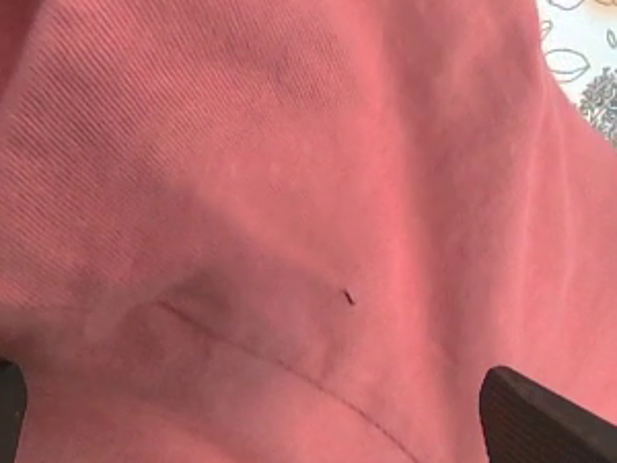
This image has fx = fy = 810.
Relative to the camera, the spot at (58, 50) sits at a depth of 12.2 cm.
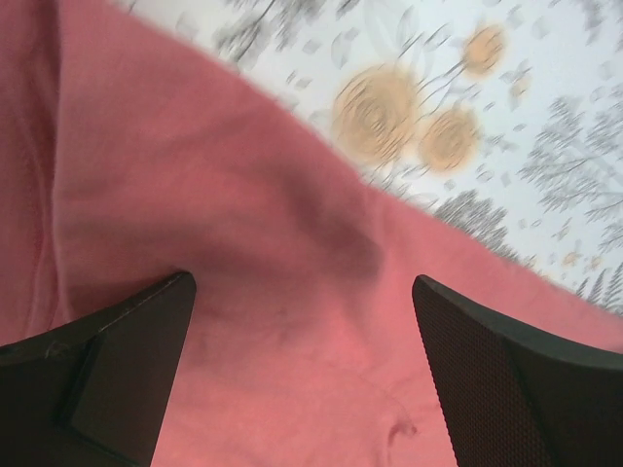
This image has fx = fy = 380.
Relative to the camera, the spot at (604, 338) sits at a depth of 30.6 cm.
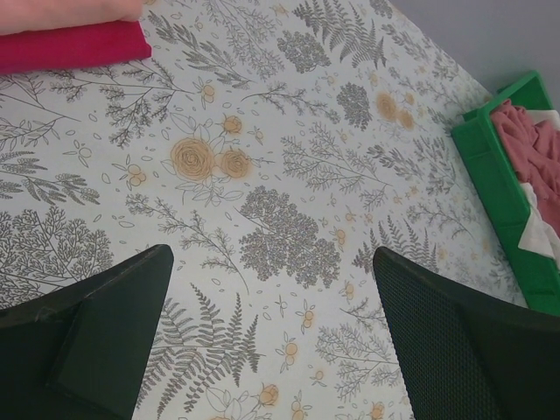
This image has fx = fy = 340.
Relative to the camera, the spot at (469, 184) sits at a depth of 53.3 cm.
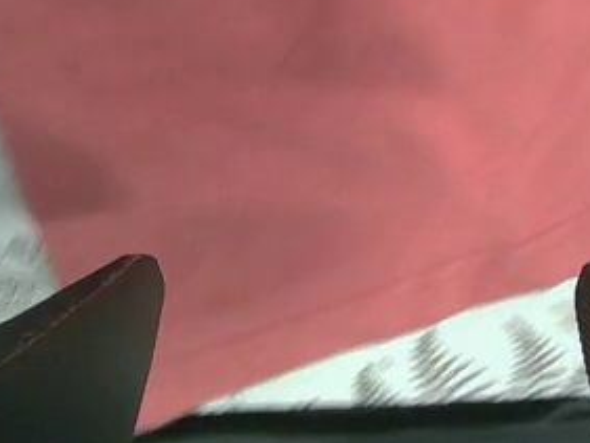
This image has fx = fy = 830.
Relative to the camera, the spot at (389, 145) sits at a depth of 18.4 cm.
